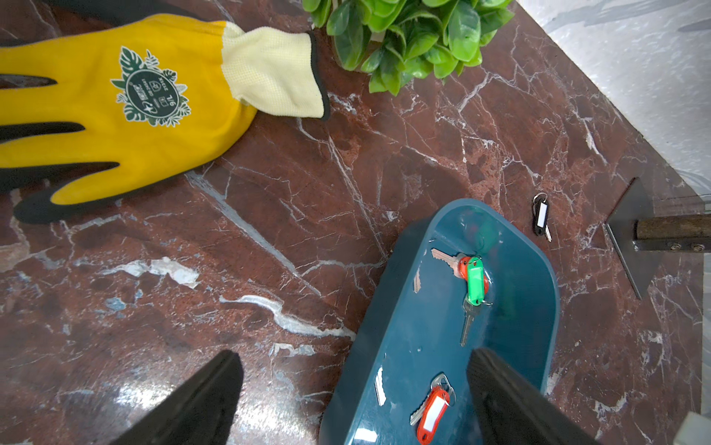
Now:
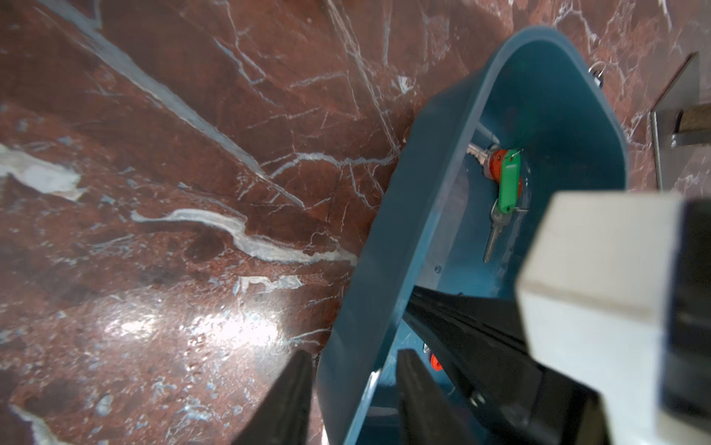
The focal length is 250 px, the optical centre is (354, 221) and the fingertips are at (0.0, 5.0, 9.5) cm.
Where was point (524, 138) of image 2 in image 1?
[482, 248]
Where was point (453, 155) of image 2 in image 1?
[406, 279]
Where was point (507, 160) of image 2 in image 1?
[471, 264]
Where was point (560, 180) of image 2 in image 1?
[513, 281]
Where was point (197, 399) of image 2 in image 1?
[232, 438]
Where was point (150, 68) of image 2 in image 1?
[245, 216]
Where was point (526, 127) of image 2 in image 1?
[482, 241]
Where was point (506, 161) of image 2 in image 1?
[470, 265]
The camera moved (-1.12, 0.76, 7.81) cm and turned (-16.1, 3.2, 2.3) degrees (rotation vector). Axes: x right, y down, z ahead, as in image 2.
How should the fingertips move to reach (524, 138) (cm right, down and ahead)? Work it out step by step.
Same point in image 1: (482, 248)
Lens distortion: small
Without the rotation = (482, 248) rotated by (16.1, -3.2, -2.3) degrees = (466, 173)
Disparity in x = 466 - 524 = -58 px
Pixels from centre = 466 - 354 = 112 px
Depth = (focal length * move right - pixels from centre * move ahead) / disparity = (250 * (-1.12) - 112 * 7.81) / (-58) = (-280 - 874.72) / (-58) = -1154.72 / (-58) = 19.9 cm
Right of the camera: about 13.6 cm
Down from the camera: about -6.2 cm
From the fingertips = (right, down, depth) - fingertips = (13.6, -6.2, 19.9) - (0.0, 5.0, 9.5) = (13.6, -11.2, 10.4) cm
If I closed now, would that point be between the fingertips? no
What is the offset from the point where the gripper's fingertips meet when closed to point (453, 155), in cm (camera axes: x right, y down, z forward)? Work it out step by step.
Same point in image 1: (406, 279)
Lens distortion: small
Without the rotation = (406, 279) rotated by (16.1, -3.2, -2.3) degrees = (391, 206)
Disparity in x = 391 - 453 = -62 px
Pixels from centre = 391 - 354 = 37 px
Depth = (focal length * move right - pixels from centre * move ahead) / disparity = (250 * (-1.12) - 37 * 7.81) / (-62) = (-280 - 288.97) / (-62) = -568.97 / (-62) = 9.2 cm
Right of the camera = (x - centre x) * depth / focal length = (453 - 354) * 9.2 / 250 = 3.6 cm
Down from the camera = (y - centre y) * depth / focal length = (155 - 221) * 9.2 / 250 = -2.4 cm
From the fingertips = (right, down, depth) - fingertips = (3.6, -2.4, 9.2) - (0.0, 5.0, 9.5) = (3.6, -7.4, -0.3) cm
If I closed now, would that point be between the fingertips? no
